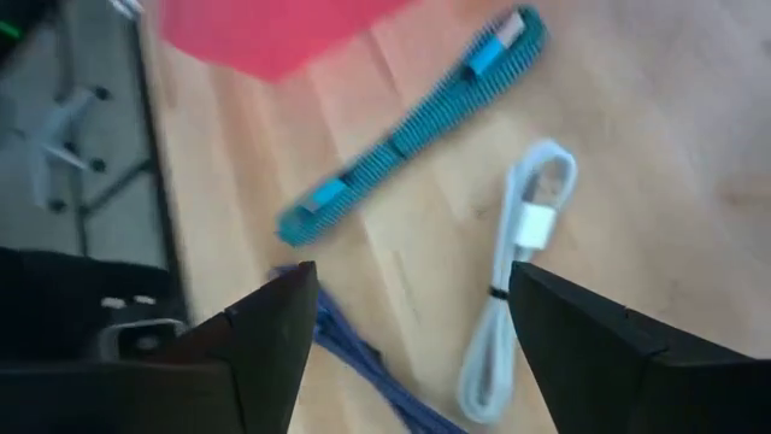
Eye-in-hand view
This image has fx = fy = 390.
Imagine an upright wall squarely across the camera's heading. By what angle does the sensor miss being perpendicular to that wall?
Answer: Roughly 29 deg
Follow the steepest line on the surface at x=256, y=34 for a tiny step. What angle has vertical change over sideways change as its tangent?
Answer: Roughly 89 deg
